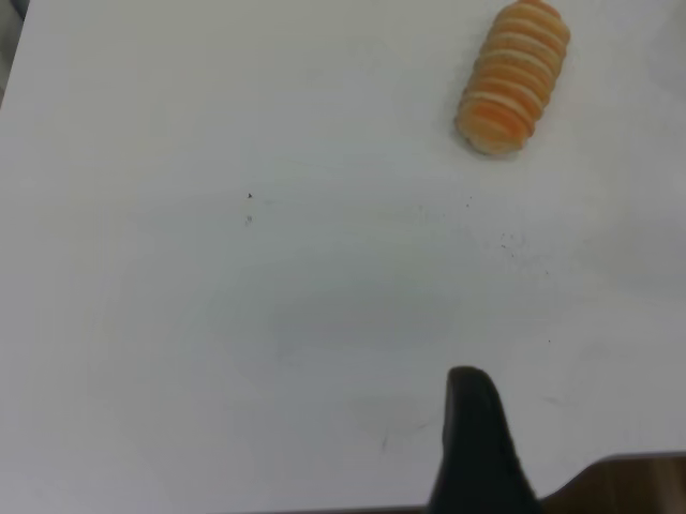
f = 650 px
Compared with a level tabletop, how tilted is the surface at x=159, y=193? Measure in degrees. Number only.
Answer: 0
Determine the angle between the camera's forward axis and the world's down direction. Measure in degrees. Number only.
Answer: 26
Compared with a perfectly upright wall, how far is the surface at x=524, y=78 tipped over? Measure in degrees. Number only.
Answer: 75
